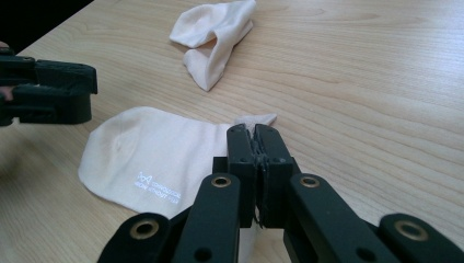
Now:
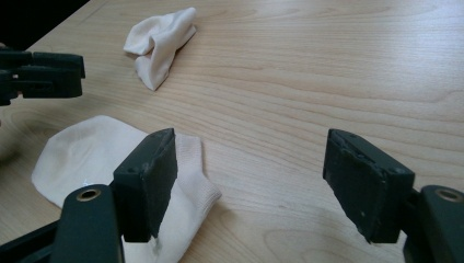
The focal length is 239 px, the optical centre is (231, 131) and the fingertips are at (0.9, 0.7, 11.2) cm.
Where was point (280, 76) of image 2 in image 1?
[361, 95]
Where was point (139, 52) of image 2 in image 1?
[189, 43]
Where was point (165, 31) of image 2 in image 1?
[226, 24]
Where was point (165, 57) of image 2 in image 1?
[223, 55]
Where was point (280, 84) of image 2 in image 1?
[362, 105]
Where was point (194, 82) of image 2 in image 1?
[254, 88]
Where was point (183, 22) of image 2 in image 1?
[244, 16]
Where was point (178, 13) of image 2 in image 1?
[236, 5]
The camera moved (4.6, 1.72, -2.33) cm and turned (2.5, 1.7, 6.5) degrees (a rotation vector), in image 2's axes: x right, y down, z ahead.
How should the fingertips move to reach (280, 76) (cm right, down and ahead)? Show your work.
Match in image 1: (361, 95)
Lens distortion: small
Corrected for the turn = (361, 95) rotated by (-2.5, -1.7, -6.5) degrees = (347, 92)
Shift in x = 347 - 280 = 67 px
Pixels from centre = 347 - 231 = 116 px
Depth = (focal length * move right - pixels from centre * move ahead) / shift = (239 * 4.6 - 116 * (-2.33)) / 67 = (1099.4 - (-270.28)) / 67 = 1369.68 / 67 = 20.4 cm
Right of the camera = (x - centre x) * depth / focal length = (280 - 231) * 20.4 / 239 = 4.2 cm
Down from the camera = (y - centre y) * depth / focal length = (76 - 131) * 20.4 / 239 = -4.7 cm
From the fingertips = (right, down, depth) - fingertips = (4.2, -4.7, 20.4) - (0.9, 0.7, 11.2) = (3.3, -5.4, 9.2) cm
Is that point where the fingertips would close? no
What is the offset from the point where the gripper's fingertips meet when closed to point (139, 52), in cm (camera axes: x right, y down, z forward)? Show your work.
Match in image 1: (189, 43)
Lens distortion: small
Corrected for the turn = (189, 43) rotated by (-2.5, -1.7, -6.5) degrees = (173, 60)
Shift in x = 173 - 139 = 34 px
Pixels from centre = 173 - 231 = -58 px
Depth = (focal length * move right - pixels from centre * move ahead) / shift = (239 * 4.6 - (-58) * (-2.33)) / 34 = (1099.4 - 135.14) / 34 = 964.26 / 34 = 28.4 cm
Right of the camera = (x - centre x) * depth / focal length = (139 - 231) * 28.4 / 239 = -10.9 cm
Down from the camera = (y - centre y) * depth / focal length = (52 - 131) * 28.4 / 239 = -9.4 cm
From the fingertips = (right, down, depth) - fingertips = (-10.9, -9.4, 28.4) - (0.9, 0.7, 11.2) = (-11.8, -10.1, 17.2) cm
Is that point where the fingertips would close? no
